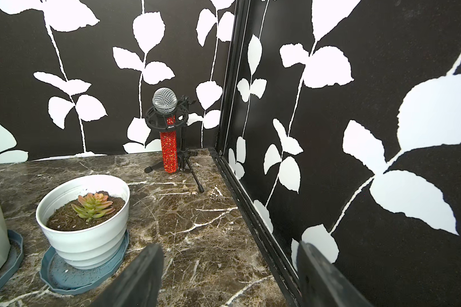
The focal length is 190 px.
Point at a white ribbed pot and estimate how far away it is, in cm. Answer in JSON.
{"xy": [87, 247], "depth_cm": 29.9}
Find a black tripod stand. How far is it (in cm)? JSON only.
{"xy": [155, 118], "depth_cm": 42.5}
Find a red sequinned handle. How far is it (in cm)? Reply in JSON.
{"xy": [168, 137], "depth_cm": 47.2}
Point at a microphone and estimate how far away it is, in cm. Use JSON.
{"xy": [164, 98], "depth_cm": 40.2}
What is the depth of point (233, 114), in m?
0.712
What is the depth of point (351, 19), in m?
0.307
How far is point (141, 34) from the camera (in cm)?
52.5
